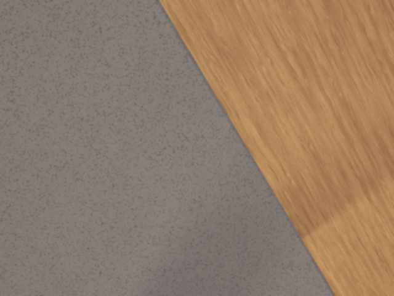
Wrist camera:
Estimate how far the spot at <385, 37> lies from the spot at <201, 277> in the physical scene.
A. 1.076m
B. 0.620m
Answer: A.
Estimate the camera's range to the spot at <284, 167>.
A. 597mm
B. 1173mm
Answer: B.
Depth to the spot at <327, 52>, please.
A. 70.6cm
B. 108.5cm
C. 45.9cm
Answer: B.
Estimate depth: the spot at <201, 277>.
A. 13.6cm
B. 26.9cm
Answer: B.
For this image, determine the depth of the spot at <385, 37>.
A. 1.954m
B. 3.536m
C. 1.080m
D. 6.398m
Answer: C.
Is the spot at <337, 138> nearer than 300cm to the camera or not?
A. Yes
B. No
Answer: A.
